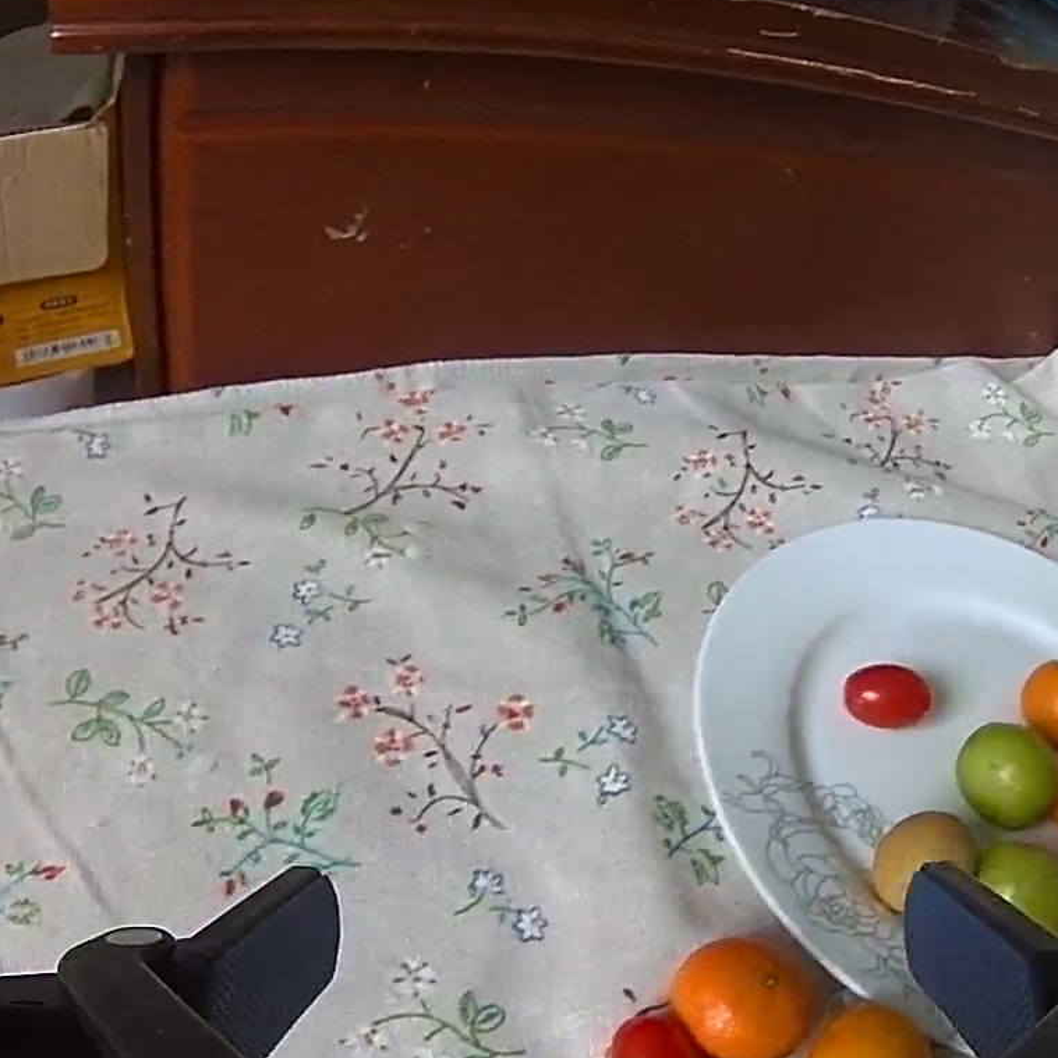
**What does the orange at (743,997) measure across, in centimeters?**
2.9 centimeters

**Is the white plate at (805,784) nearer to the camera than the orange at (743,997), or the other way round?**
the orange

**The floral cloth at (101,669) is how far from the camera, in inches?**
10.7 inches

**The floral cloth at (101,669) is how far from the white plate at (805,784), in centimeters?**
20.5 centimeters

